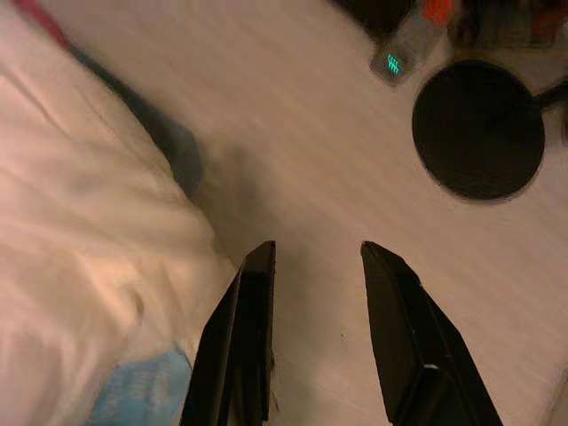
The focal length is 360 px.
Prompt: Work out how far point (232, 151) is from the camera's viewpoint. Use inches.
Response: ~28.4in

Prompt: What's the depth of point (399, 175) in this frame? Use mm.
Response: ~803mm

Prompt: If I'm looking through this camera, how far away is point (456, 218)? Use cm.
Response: ~82.6cm

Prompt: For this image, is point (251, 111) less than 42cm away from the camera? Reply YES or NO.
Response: NO

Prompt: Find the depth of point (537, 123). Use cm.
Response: ~83.7cm

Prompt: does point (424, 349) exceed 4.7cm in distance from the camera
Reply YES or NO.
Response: YES

